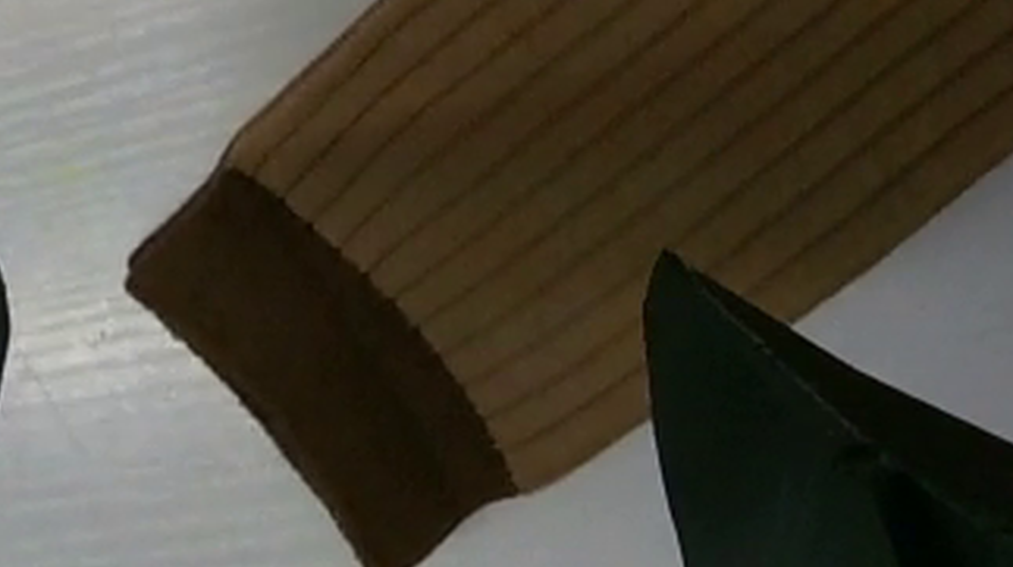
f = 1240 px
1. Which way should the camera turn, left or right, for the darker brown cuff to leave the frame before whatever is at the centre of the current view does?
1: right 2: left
1
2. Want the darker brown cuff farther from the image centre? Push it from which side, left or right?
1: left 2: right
2
